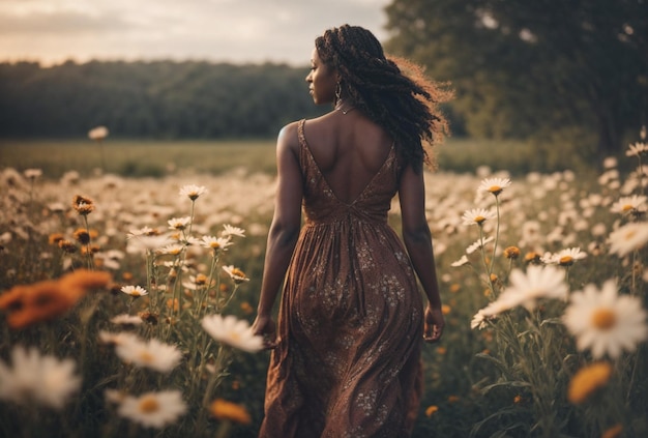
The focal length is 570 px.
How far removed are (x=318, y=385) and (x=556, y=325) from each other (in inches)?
60.7

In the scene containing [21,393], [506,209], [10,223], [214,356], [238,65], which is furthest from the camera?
[238,65]

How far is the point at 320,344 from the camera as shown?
96.3 inches

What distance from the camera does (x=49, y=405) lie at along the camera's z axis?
43.9 inches

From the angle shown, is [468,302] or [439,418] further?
[468,302]

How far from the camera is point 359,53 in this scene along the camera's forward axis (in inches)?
92.4

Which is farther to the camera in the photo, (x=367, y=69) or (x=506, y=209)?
(x=506, y=209)

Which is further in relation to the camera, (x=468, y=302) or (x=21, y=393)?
(x=468, y=302)

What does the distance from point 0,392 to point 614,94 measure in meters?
14.3

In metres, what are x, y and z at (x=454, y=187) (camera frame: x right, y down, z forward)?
(2.11, -0.50, 9.12)

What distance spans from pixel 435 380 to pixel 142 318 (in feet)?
7.30

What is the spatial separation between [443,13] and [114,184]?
11.6m

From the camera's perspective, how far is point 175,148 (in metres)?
23.9

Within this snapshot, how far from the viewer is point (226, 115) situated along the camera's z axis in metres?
37.0

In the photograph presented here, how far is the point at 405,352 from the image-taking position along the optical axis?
237cm

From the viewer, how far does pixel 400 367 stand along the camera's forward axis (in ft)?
7.65

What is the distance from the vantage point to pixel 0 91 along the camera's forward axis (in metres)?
10.7

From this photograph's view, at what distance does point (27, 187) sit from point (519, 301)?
434 cm

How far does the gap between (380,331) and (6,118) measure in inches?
526

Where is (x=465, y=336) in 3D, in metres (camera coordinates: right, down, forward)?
(1.03, 0.85, 4.13)

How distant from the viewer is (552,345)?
2.71 meters

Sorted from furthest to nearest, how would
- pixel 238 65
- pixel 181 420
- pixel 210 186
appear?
pixel 238 65
pixel 210 186
pixel 181 420

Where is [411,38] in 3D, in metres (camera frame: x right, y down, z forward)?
(2.34, -4.82, 15.18)
